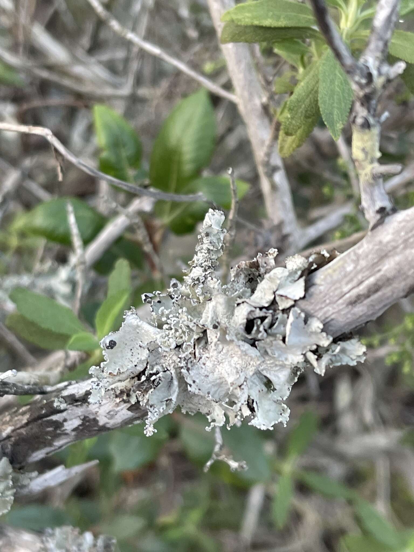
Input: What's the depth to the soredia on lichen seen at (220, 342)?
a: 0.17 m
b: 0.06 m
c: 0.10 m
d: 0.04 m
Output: a
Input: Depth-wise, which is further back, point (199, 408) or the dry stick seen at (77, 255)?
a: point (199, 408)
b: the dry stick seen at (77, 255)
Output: b
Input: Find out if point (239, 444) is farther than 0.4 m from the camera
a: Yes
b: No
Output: b
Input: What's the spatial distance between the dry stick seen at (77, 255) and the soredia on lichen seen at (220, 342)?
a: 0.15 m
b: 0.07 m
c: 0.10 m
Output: c
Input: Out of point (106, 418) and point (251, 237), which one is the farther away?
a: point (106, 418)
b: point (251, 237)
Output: b
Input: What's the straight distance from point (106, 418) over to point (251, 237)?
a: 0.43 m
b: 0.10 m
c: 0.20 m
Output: b
